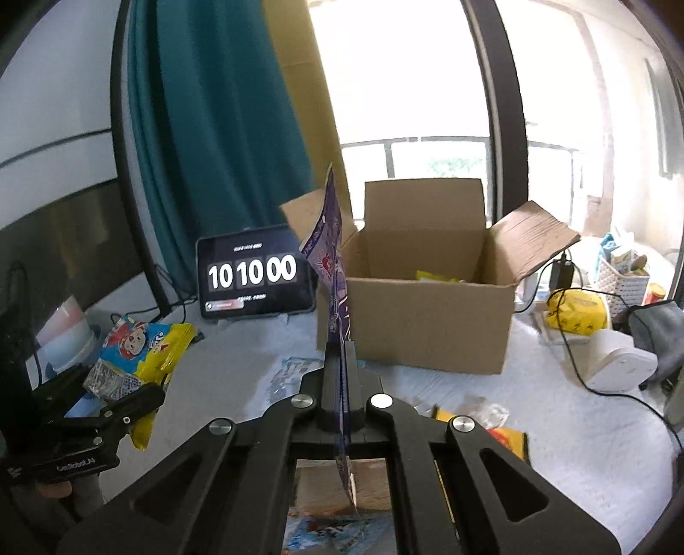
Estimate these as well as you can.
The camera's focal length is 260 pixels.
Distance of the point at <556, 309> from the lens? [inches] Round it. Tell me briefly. Maybe 12 inches.
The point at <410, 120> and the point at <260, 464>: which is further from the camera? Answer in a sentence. The point at <410, 120> is further away.
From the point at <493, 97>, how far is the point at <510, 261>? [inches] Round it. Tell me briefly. roughly 14 inches
